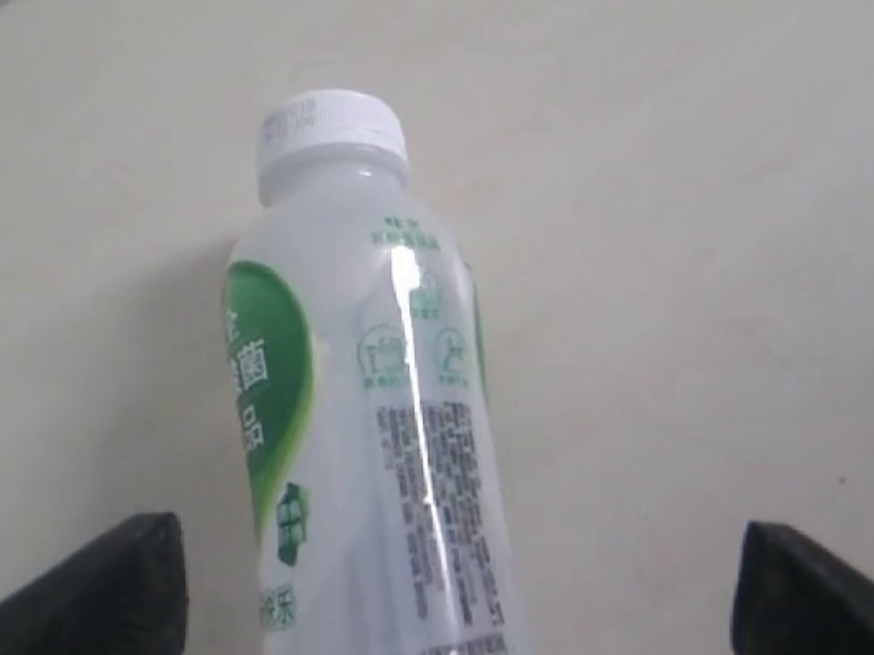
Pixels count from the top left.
lateral correction for the green-white label	2 cm left.
